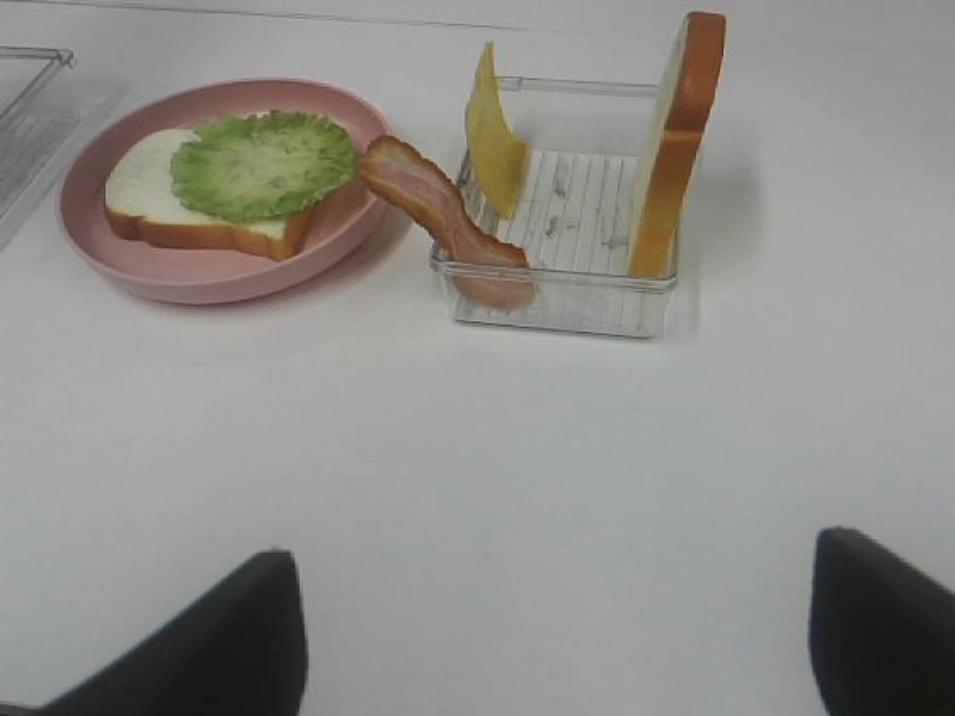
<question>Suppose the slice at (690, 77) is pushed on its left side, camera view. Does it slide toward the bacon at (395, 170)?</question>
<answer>no</answer>
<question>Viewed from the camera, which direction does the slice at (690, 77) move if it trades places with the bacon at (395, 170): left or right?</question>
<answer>left</answer>
